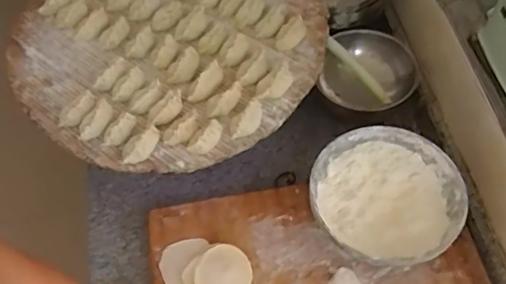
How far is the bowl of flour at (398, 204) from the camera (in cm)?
63.6
